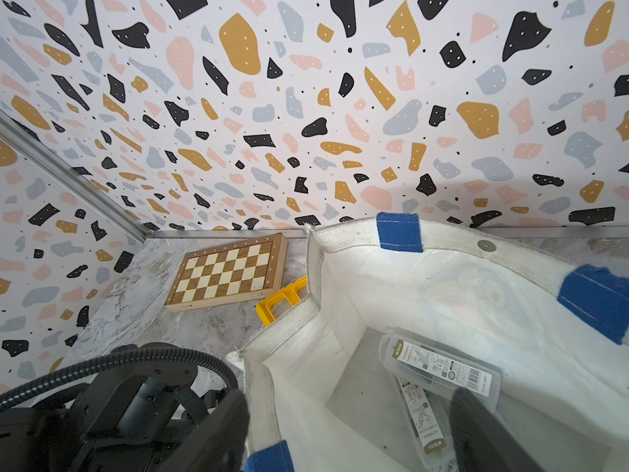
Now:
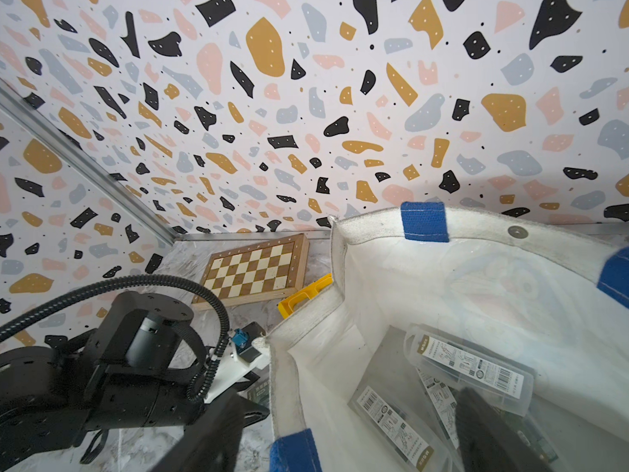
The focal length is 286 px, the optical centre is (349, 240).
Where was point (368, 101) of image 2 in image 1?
[346, 103]
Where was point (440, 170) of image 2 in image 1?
[418, 173]
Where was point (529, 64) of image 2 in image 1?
[502, 75]
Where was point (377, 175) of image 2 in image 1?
[356, 176]
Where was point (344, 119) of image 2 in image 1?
[322, 120]
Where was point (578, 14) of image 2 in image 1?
[548, 30]
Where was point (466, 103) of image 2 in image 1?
[442, 110]
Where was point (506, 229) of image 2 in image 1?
[476, 242]
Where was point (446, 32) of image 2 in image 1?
[423, 40]
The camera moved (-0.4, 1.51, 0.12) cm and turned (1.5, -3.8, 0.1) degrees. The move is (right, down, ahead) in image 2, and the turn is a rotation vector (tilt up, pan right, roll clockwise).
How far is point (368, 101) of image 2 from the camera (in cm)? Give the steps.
In image 1: (346, 103)
Lens distortion: small, but non-square pixels can throw off triangulation
Estimated depth ≈ 40.1 cm
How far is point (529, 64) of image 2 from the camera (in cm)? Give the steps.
In image 1: (502, 75)
Lens distortion: small, but non-square pixels can throw off triangulation
Estimated depth ≈ 31.8 cm
